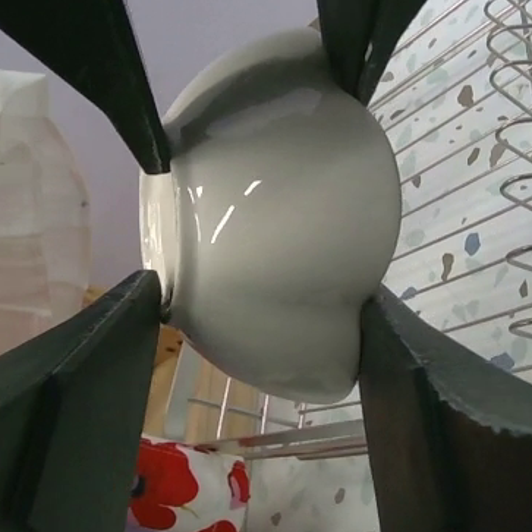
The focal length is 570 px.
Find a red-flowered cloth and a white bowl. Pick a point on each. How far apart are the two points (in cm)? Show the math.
Red-flowered cloth: pixel (189, 491), depth: about 27.1 cm
White bowl: pixel (271, 223), depth: about 11.4 cm
Gap in the image plane: about 14.3 cm
Depth gap = 27.1 - 11.4 = 15.7 cm
Total distance = sqrt(gap in the image plane^2 + depth gap^2) = sqrt(14.3^2 + 15.7^2) = 21.2 cm
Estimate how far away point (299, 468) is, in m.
0.394
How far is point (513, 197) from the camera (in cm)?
34.9
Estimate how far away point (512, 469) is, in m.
0.050
